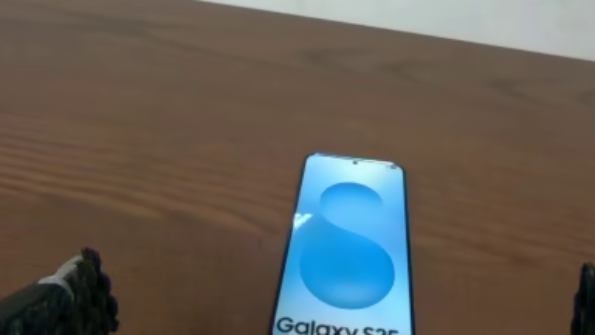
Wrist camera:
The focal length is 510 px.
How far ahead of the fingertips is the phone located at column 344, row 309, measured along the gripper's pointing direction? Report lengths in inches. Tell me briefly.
4.9 in along the approach axis.
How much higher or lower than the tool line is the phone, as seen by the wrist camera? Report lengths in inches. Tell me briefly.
It's 5.4 in down.
